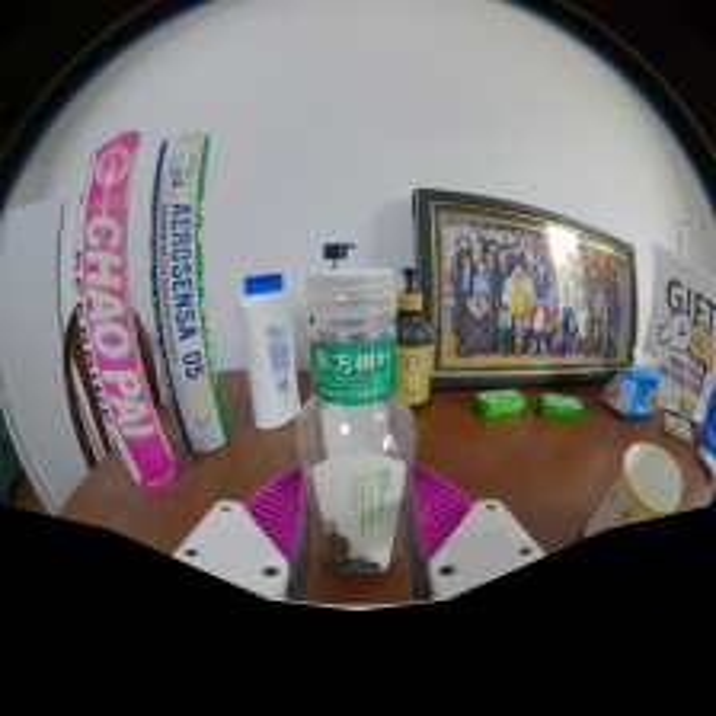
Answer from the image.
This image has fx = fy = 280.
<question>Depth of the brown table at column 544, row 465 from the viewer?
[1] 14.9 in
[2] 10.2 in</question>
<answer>2</answer>
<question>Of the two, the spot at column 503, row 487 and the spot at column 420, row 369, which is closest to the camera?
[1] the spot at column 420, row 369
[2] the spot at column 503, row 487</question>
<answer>2</answer>
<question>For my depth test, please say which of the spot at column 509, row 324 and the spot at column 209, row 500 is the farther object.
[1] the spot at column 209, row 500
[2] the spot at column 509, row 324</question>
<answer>2</answer>
